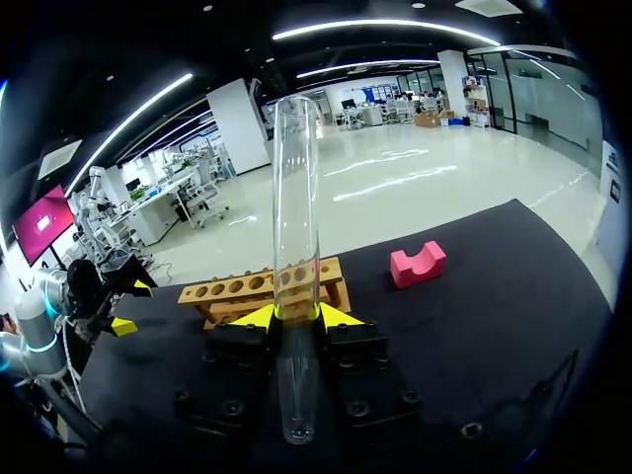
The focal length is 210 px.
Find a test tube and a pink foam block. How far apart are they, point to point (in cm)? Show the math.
Test tube: pixel (297, 257), depth ≈ 9.2 cm
Pink foam block: pixel (409, 271), depth ≈ 25.7 cm
Gap in the image plane ≈ 15.4 cm
Depth gap = 25.7 − 9.2 = 16.5 cm
Total distance = √(gap in the image plane² + depth gap²) = √(15.4² + 16.5²) = 22.6 cm
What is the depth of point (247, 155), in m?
4.755
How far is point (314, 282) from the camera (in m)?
0.094
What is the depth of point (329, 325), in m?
0.084
